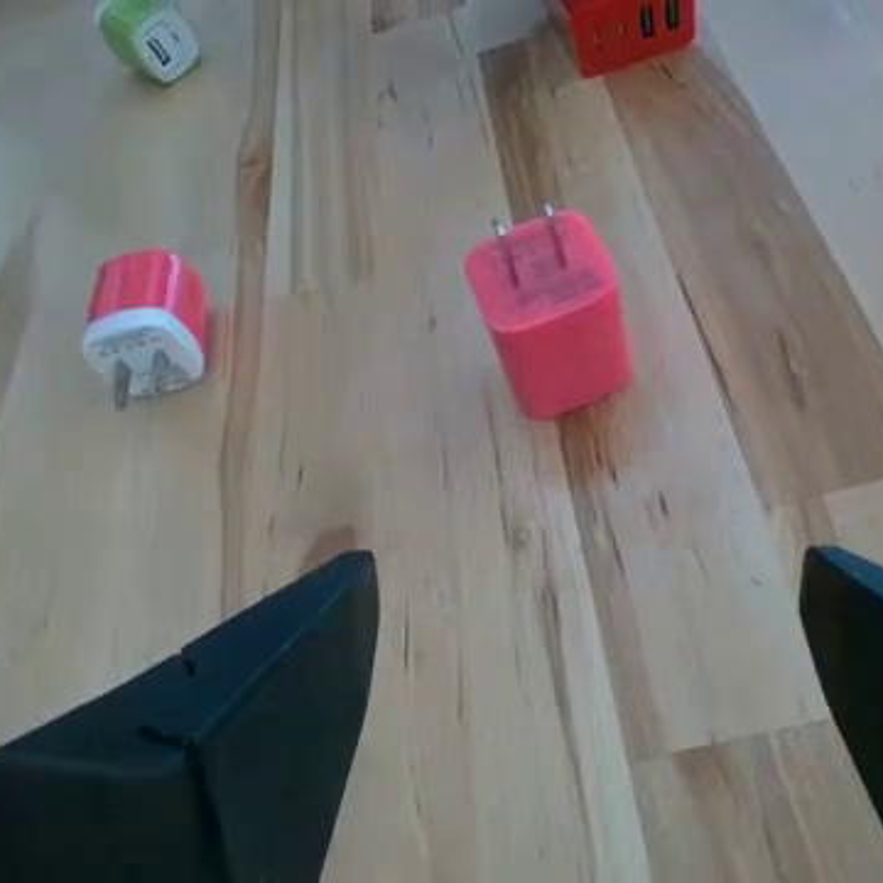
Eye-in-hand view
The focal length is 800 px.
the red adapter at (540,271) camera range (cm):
19
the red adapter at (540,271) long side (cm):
5
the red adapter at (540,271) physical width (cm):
3
